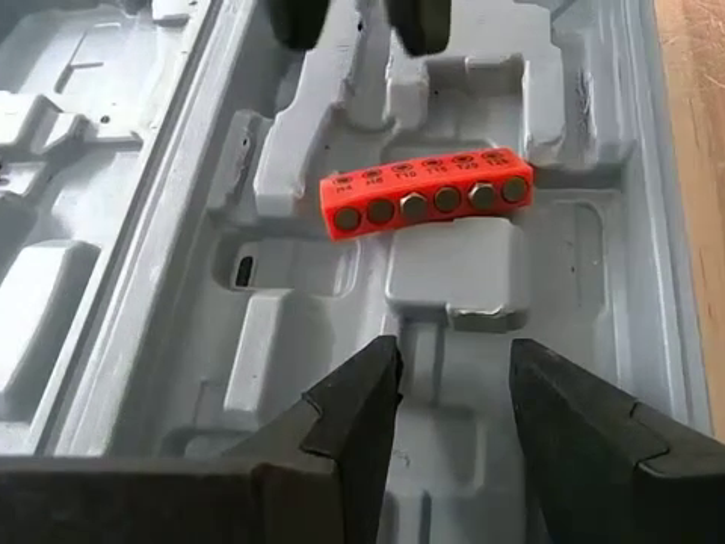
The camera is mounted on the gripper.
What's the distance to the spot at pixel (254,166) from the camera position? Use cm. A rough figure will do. 12 centimetres
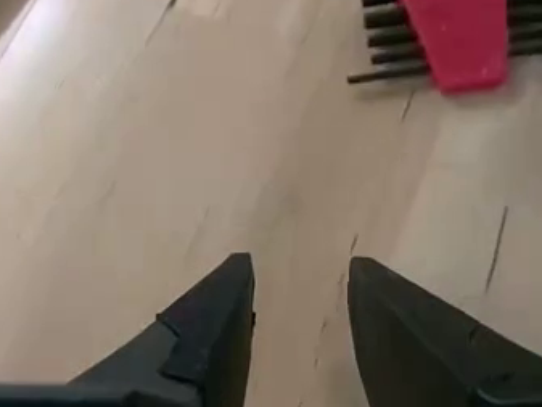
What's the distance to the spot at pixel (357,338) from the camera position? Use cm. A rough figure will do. 10 centimetres
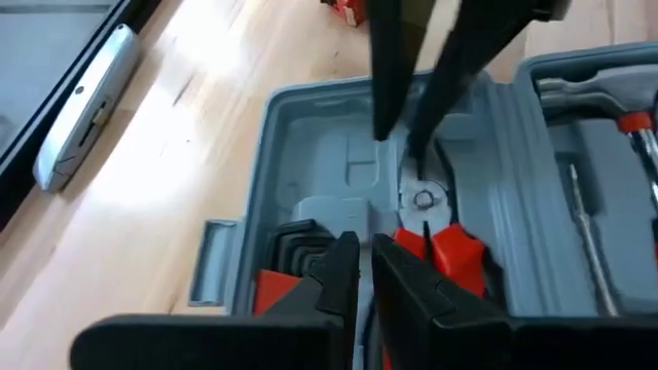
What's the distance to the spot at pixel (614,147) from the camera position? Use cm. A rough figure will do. 14 centimetres
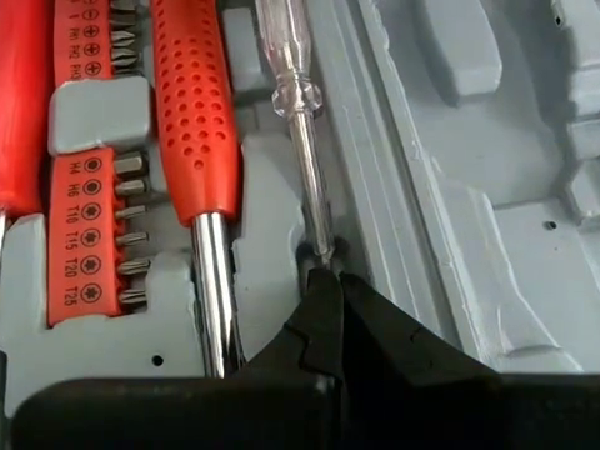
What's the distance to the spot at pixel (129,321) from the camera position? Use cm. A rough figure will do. 9 centimetres
